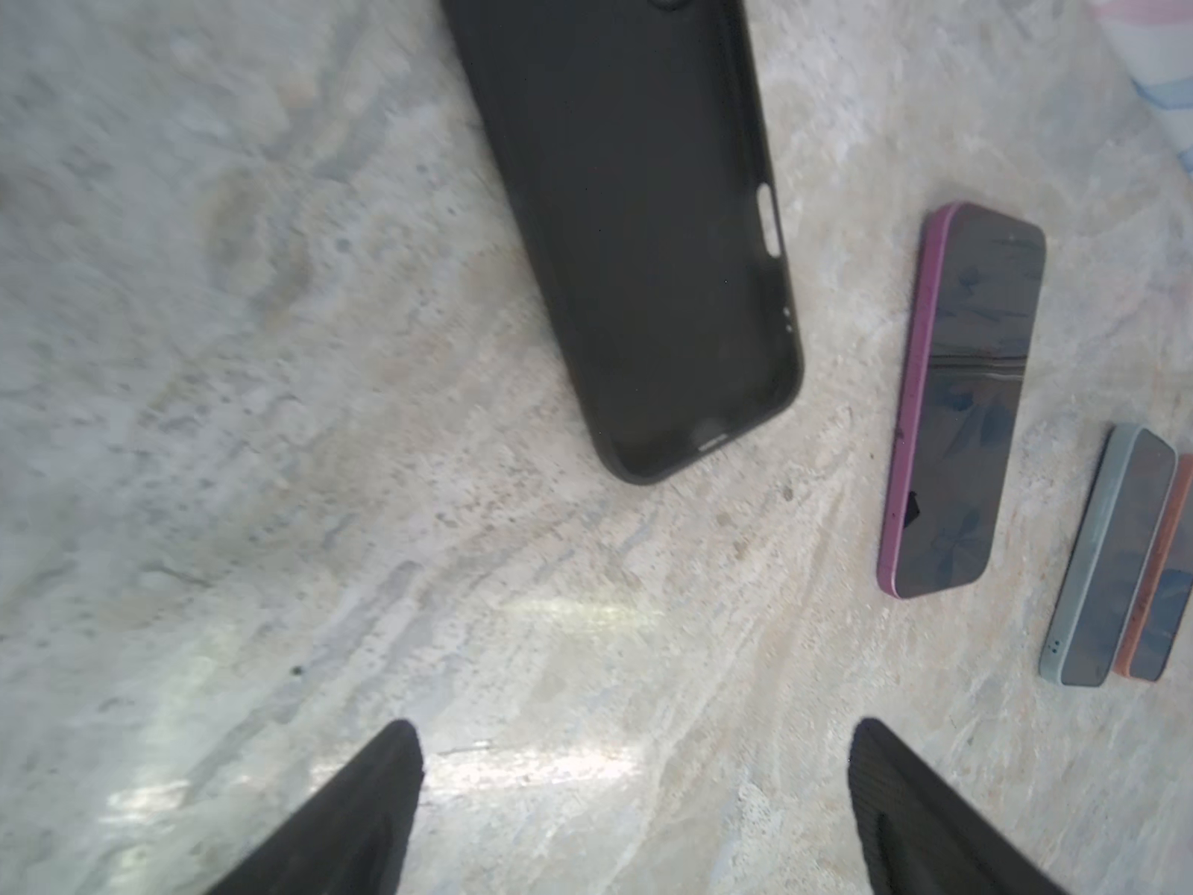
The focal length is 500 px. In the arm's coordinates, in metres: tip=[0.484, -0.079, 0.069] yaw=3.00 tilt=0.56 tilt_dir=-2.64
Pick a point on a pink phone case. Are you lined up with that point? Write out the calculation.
Pink phone case: at (938, 228)
Going straight down, the gripper lands at: (542, 623)
Error right in the picture ≈ 0.151 m
Error up in the picture ≈ 0.115 m
Picture right, in the arm's axes = (cos(yaw), sin(yaw)) = (cos(3.00), sin(3.00)) = (-0.990, 0.141)
Picture up, in the arm's axes = (-sin(yaw), cos(yaw)) = (-0.141, -0.990)
Move = error right × picture right + error up × picture up = 0.151 × (-0.990, 0.141) + 0.115 × (-0.141, -0.990) = (-0.166, -0.093) m
Target = tip + move = (0.484, -0.079) + (-0.166, -0.093) = (0.318, -0.172) m
Distance to move = √((-0.166)² + (-0.093)²) = 0.190 m
Lined up (within 0.02 m)? 0.190 ≥ 0.02, so no
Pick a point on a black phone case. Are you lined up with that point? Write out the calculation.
Black phone case: at (625, 72)
Going straight down, the gripper lands at: (542, 623)
Error right in the picture ≈ 0.024 m
Error up in the picture ≈ 0.137 m
Picture right, in the arm's axes = (cos(yaw), sin(yaw)) = (cos(3.00), sin(3.00)) = (-0.990, 0.141)
Picture up, in the arm's axes = (-sin(yaw), cos(yaw)) = (-0.141, -0.990)
Move = error right × picture right + error up × picture up = 0.024 × (-0.990, 0.141) + 0.137 × (-0.141, -0.990) = (-0.043, -0.132) m
Target = tip + move = (0.484, -0.079) + (-0.043, -0.132) = (0.441, -0.211) m
Distance to move = √((-0.043)² + (-0.132)²) = 0.139 m
Lined up (within 0.02 m)? 0.139 ≥ 0.02, so no
